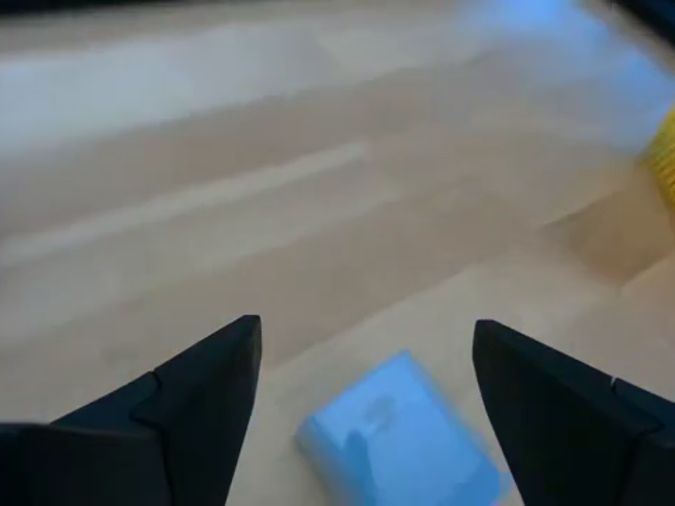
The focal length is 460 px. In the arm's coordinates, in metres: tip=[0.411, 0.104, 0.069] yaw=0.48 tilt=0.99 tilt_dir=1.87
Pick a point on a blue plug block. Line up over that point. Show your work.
Blue plug block: pixel (397, 439)
Going straight down, the gripper lands at: (299, 421)
Offset right in the picture ~ 0.026 m
Offset up in the picture ~ -0.011 m
Picture right, in the arm's axes = (cos(yaw), sin(yaw)) = (cos(0.48), sin(0.48)) = (0.887, 0.462)
Picture up, in the arm's axes = (-sin(yaw), cos(yaw)) = (-0.462, 0.887)
Move = offset right * picture right + offset up * picture up = 0.026 * (0.887, 0.462) + (-0.011) * (-0.462, 0.887) = (0.028, 0.002) m
New position = tip + move = (0.411, 0.104) + (0.028, 0.002) = (0.439, 0.106) m
Distance to move = sqrt(0.028**2 + 0.002**2) = 0.028 m
Lined up before the move (within 0.02 m)? 0.028 >= 0.02, so no
